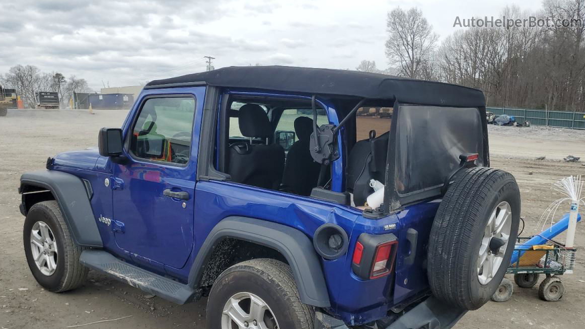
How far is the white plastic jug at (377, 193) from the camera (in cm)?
281.2
